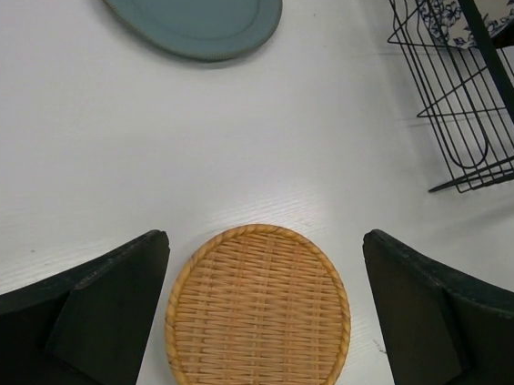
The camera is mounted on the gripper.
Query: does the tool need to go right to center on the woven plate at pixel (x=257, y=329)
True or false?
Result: false
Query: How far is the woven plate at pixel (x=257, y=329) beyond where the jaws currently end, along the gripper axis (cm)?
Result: 2.8 cm
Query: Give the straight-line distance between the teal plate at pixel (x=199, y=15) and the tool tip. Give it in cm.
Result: 34.9 cm
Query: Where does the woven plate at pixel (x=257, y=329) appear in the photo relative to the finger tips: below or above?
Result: below
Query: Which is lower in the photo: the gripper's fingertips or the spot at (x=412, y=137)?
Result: the gripper's fingertips
